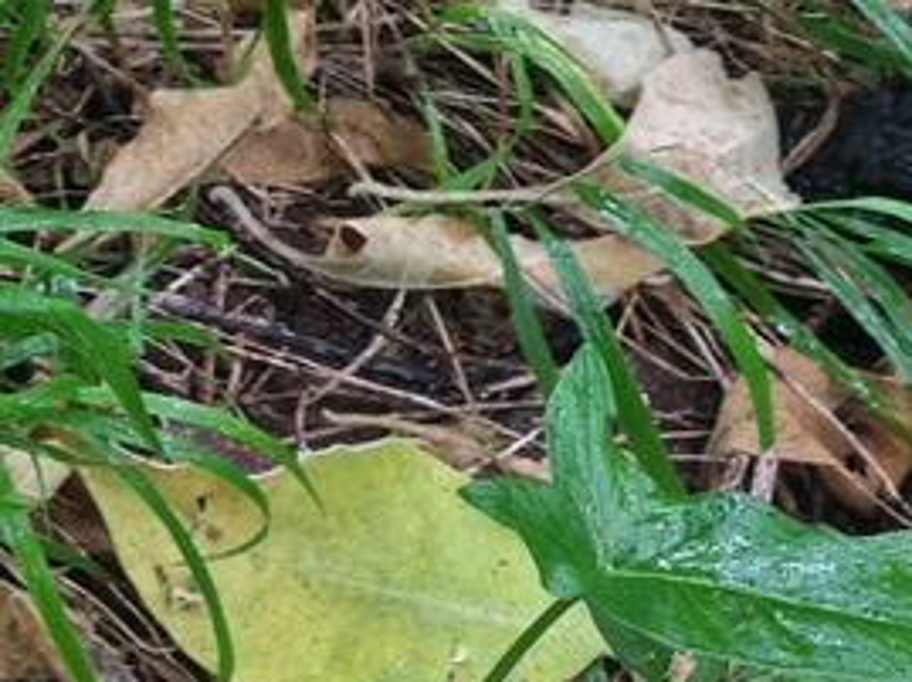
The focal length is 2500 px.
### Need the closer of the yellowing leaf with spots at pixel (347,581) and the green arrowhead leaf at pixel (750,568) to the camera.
green arrowhead leaf

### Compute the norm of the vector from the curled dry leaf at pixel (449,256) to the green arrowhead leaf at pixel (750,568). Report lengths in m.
0.290

